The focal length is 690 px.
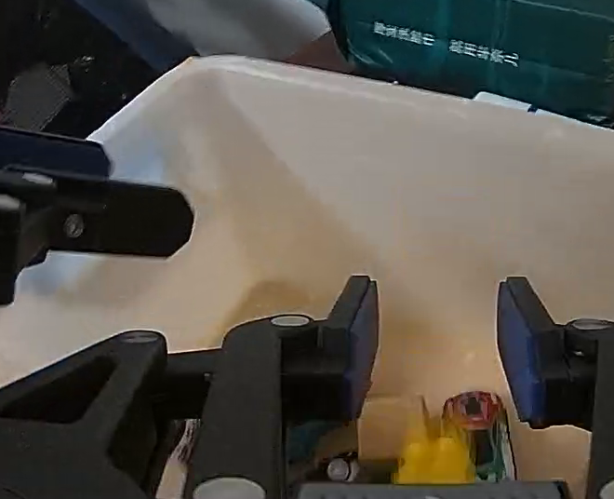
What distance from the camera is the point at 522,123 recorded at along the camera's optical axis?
235 mm

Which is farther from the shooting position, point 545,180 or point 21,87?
point 21,87

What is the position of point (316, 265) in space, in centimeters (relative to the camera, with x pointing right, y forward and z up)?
(0.5, 34.7, -0.8)

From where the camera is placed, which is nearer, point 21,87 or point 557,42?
point 557,42

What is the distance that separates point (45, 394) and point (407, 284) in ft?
0.83

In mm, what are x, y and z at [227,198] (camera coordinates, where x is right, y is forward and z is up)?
(-38, 331, 23)

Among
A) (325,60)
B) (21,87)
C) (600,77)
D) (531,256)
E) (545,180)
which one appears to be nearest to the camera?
(545,180)

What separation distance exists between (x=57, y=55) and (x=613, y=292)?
0.91 meters

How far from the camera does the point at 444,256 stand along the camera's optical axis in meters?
0.30

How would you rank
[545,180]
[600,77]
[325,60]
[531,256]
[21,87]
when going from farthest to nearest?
[21,87] > [325,60] > [600,77] > [531,256] > [545,180]

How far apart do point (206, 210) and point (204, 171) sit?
0.068 feet

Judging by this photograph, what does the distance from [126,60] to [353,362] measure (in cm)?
77.1

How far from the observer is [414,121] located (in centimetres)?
25.7

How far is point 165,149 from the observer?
295 mm

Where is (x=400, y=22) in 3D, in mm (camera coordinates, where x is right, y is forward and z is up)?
(70, 513, 174)

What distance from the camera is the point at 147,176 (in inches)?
11.47

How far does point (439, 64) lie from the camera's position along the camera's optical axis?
19.98 inches

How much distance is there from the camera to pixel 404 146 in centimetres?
26.8

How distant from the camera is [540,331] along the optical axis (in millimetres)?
105

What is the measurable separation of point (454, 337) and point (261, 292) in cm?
10.5

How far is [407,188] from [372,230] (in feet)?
0.12

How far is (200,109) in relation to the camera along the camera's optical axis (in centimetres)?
30.2

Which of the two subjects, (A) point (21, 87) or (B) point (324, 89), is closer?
(B) point (324, 89)
